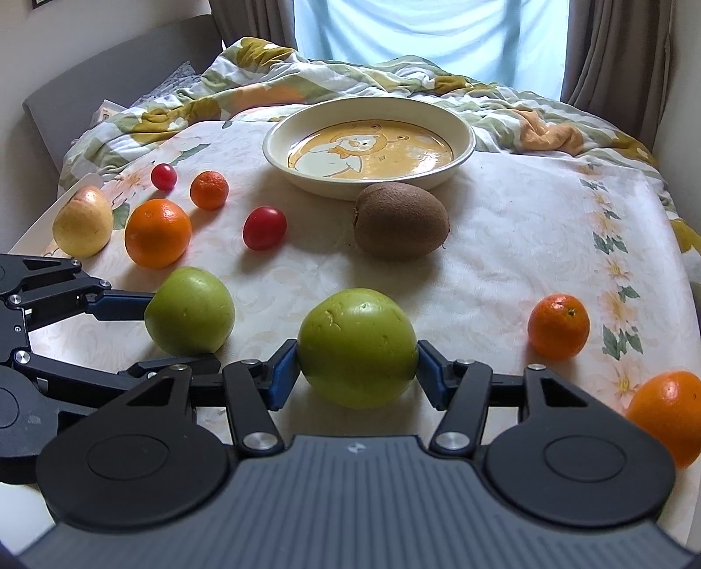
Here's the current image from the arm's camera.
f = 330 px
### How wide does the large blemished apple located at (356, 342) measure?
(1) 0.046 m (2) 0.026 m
(1) 0.046 m

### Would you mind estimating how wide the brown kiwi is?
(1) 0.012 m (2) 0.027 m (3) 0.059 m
(3) 0.059 m

